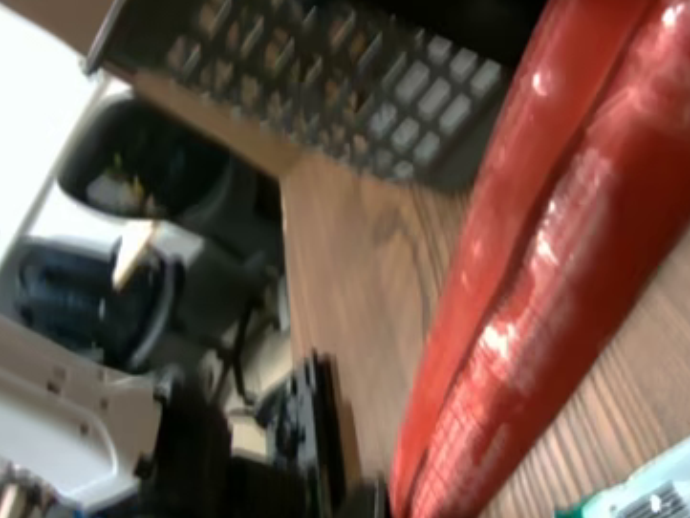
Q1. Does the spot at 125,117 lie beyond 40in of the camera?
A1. yes

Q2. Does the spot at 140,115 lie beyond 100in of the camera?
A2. no

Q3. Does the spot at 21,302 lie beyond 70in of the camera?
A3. yes

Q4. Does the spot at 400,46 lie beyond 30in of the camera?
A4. no

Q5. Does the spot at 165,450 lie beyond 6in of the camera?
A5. yes

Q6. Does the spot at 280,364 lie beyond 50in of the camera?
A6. yes

